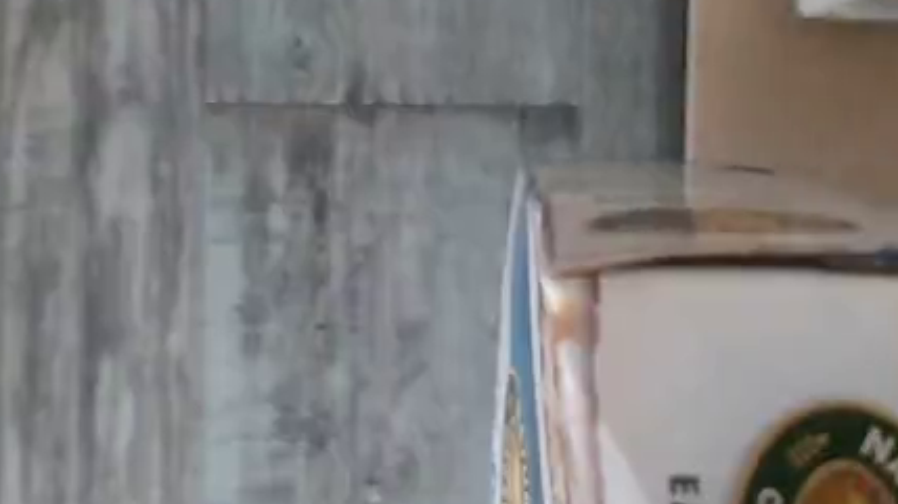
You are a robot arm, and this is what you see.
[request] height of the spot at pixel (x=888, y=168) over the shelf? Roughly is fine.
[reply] around 0.00 meters
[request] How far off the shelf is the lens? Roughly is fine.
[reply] around 0.37 meters
